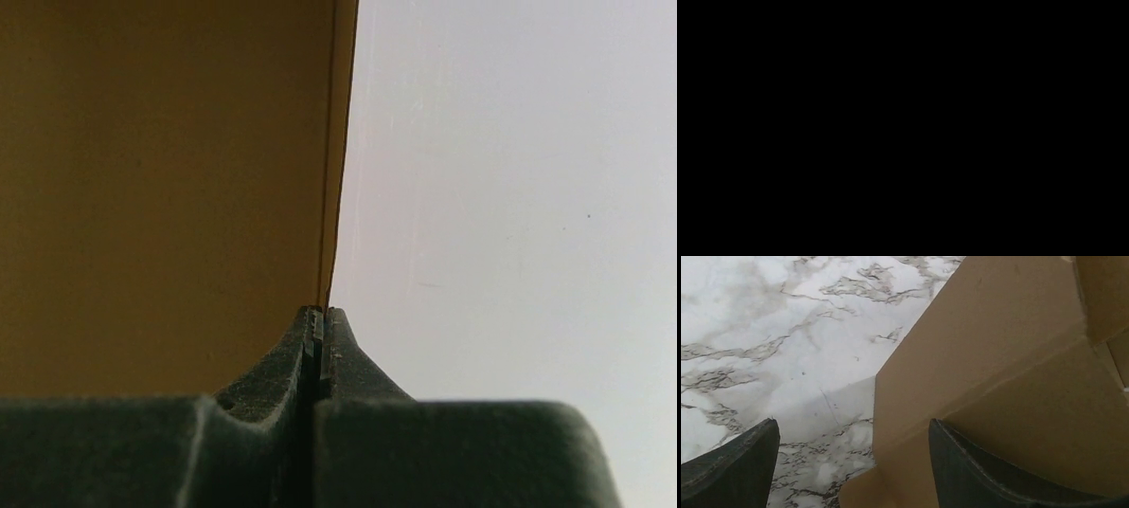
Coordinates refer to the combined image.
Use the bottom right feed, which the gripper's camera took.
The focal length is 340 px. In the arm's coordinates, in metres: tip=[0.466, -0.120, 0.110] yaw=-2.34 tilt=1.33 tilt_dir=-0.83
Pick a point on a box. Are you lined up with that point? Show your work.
Box: at (1019, 349)
Spot straight below the gripper: (821, 469)
Error right in the image ≈ 0.038 m
Error up in the image ≈ 0.006 m
Image right, in the arm's axes = (cos(yaw), sin(yaw)) = (cos(-2.34), sin(-2.34)) = (-0.696, -0.718)
Image up, in the arm's axes = (-sin(yaw), cos(yaw)) = (0.718, -0.696)
Move = error right * image right + error up * image up = 0.038 * (-0.696, -0.718) + 0.006 * (0.718, -0.696) = (-0.022, -0.031) m
Goal = tip + move = (0.466, -0.120) + (-0.022, -0.031) = (0.444, -0.151) m
Length of the move = sqrt((-0.022)^2 + (-0.031)^2) = 0.038 m
Lined up (within 0.02 m)? 0.038 >= 0.02, so no
